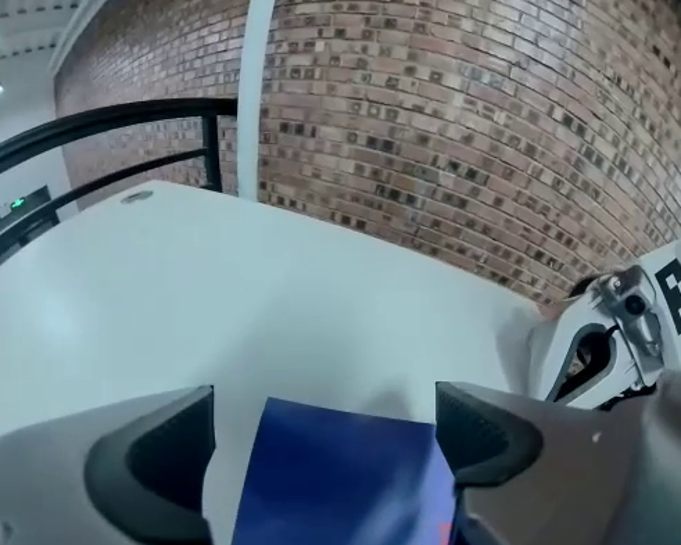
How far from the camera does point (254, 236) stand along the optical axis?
25.1 cm

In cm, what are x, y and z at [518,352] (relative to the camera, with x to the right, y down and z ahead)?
(19.3, 8.4, 17.9)

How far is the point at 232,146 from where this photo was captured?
98.6 cm

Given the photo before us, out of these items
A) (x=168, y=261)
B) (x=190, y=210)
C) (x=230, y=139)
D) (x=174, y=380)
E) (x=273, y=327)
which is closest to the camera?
(x=174, y=380)

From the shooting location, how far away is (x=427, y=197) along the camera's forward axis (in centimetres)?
82.9

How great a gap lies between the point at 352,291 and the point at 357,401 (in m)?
0.106

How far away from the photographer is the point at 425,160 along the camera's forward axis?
0.755 metres

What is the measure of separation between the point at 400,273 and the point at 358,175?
2.518ft

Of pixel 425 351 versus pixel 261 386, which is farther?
pixel 425 351

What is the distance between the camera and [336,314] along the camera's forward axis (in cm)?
18.1

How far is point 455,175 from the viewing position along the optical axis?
742 millimetres

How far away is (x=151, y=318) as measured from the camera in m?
0.135

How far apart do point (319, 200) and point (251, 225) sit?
794 mm

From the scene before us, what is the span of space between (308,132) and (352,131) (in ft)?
0.668

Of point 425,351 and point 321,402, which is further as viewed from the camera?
point 425,351

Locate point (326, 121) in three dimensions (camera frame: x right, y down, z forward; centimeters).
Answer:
(-5.3, -64.7, 79.1)

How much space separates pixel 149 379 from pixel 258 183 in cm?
115.7

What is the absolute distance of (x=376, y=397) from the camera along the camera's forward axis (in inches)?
5.08

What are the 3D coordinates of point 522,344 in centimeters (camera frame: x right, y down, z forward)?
(20.8, 7.8, 18.9)

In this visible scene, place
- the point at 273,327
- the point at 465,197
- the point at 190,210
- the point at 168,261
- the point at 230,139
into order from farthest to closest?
1. the point at 230,139
2. the point at 465,197
3. the point at 190,210
4. the point at 168,261
5. the point at 273,327

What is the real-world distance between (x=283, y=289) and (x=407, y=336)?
0.121 metres

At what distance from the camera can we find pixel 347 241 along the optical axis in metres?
0.277

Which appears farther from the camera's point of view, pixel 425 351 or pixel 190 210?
pixel 190 210
